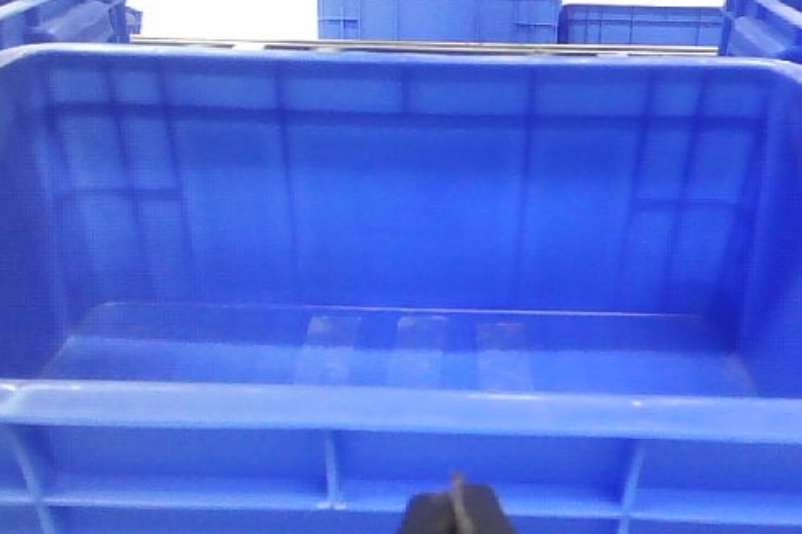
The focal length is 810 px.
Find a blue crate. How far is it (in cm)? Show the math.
Location: (364, 4)
Endpoints: (318, 4), (558, 8)
Apparent size = sqrt((558 - 318)**2 + (8 - 4)**2) = 240 px
Actual size ~ 41.7 cm
Distance = focal length * actual size / apparent size = 810 * 41.7 / 240 = 140.7 cm
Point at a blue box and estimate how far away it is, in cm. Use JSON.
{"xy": [585, 23], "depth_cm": 149.9}
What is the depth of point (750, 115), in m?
0.449
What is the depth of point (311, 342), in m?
0.488
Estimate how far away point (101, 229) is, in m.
0.490
